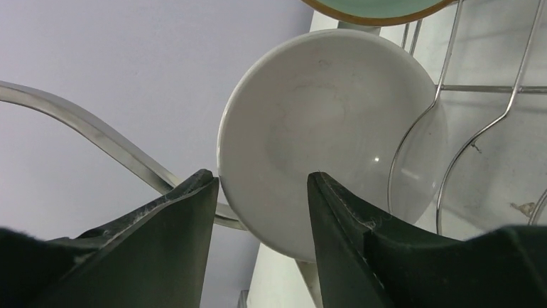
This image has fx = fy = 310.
### Looking at the image, is the glossy white bowl seen at 324,124 situated on the gripper's left or right? Answer in a sentence.
Relative to my fingers, the glossy white bowl seen at 324,124 is on my right.

### How far must you still advance to be level with the glossy white bowl seen at 324,124? (in inches) Roughly is fine. Answer in a sentence.
In the pointing direction, the distance still to close between the jaws and the glossy white bowl seen at 324,124 is 1in.

